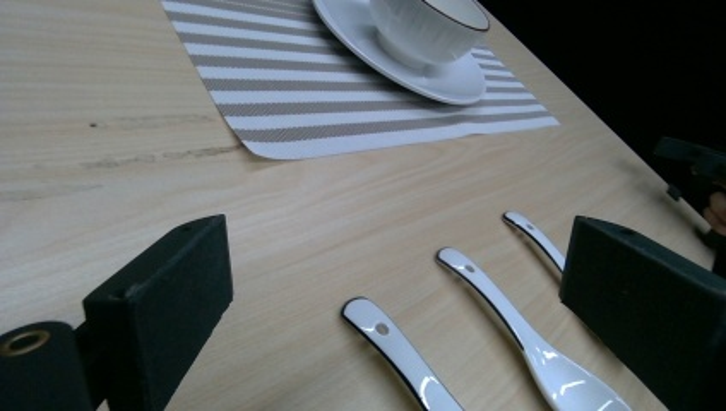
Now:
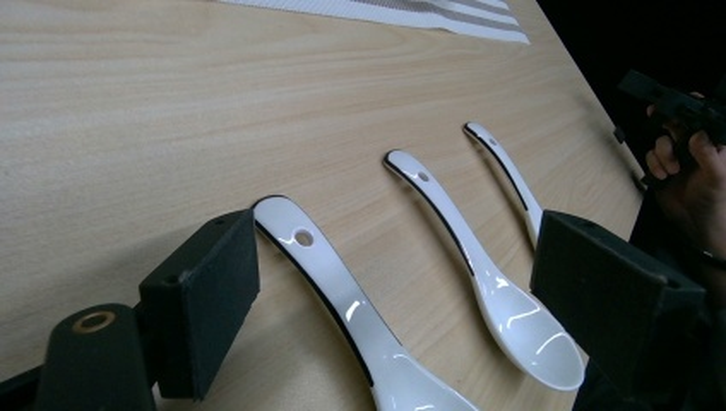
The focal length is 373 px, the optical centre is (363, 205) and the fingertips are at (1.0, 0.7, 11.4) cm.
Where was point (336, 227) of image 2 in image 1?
[403, 317]
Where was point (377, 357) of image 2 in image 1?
out of view
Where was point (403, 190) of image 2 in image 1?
[454, 281]
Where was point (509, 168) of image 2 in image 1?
[548, 248]
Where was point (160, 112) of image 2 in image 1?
[277, 246]
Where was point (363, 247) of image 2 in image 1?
[426, 331]
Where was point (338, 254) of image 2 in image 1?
[407, 339]
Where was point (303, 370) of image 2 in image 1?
out of view
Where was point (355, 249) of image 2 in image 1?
[420, 333]
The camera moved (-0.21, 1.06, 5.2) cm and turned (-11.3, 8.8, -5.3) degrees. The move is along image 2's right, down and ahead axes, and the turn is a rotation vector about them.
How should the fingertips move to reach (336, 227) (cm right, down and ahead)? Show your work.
Same point in image 1: (403, 317)
Lens distortion: small
Corrected for the turn = (403, 317) rotated by (11.3, -8.8, 5.3) degrees = (338, 241)
Parallax in y = 241 - 227 = 14 px
Pixels from centre = 241 - 205 = 36 px
Depth = (focal length * move down - pixels from centre * move ahead) / parallax = (373 * 1.06 - 36 * 5.2) / 14 = (395.38 - 187.2) / 14 = 208.18 / 14 = 14.9 cm
Right of the camera = (x - centre x) * depth / focal length = (336 - 363) * 14.9 / 373 = -1.1 cm
Down from the camera = (y - centre y) * depth / focal length = (227 - 205) * 14.9 / 373 = 0.9 cm
From the fingertips = (right, down, depth) - fingertips = (-1.1, 0.9, 14.9) - (1.0, 0.7, 11.4) = (-2.1, 0.2, 3.5) cm
If I closed now, would that point be between the fingertips? no
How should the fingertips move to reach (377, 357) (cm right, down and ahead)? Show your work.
Same point in image 1: out of view, so can't triangulate
Depth ≈ 12.5 cm
Right of the camera = (x - centre x) * depth / focal length = (377 - 363) * 12.5 / 373 = 0.5 cm
Down from the camera = (y - centre y) * depth / focal length = (357 - 205) * 12.5 / 373 = 5.1 cm
From the fingertips = (right, down, depth) - fingertips = (0.5, 5.1, 12.5) - (1.0, 0.7, 11.4) = (-0.5, 4.4, 1.1) cm
If I closed now, would that point be between the fingertips? no
